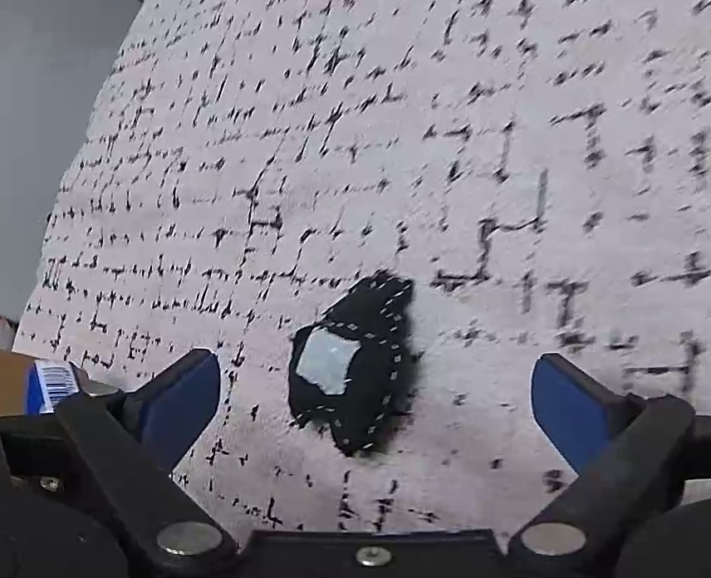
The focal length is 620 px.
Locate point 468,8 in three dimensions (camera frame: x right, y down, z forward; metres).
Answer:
(0.054, -0.131, 0.268)

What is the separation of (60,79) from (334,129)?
1348 millimetres

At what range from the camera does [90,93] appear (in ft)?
4.677

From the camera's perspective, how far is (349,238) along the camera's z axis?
0.269 m

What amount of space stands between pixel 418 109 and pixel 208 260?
0.139 meters

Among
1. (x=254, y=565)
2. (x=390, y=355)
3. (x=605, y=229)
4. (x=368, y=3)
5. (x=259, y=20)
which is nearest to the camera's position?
(x=254, y=565)

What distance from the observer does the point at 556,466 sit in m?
0.178

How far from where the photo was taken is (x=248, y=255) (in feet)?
1.019

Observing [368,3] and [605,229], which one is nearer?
[605,229]

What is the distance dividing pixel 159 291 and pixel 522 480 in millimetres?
244

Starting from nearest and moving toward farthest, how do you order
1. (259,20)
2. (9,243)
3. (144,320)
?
(144,320) → (259,20) → (9,243)

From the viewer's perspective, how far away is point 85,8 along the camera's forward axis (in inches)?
54.24

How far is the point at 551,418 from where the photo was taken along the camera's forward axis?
0.122 m

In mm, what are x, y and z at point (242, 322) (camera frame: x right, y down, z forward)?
(-54, 17, 295)

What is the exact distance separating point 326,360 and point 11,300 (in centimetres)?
135.1

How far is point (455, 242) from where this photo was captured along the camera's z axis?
23.1cm

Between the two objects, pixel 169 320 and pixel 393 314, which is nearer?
pixel 393 314

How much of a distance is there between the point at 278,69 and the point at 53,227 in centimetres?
27.1

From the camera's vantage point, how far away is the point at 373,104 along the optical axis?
28.6cm

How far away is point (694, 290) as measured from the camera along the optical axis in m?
0.162

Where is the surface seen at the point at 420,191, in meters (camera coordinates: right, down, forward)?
(0.027, -0.040, 0.251)

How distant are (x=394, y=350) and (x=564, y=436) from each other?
106 millimetres

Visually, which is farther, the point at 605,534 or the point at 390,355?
the point at 390,355
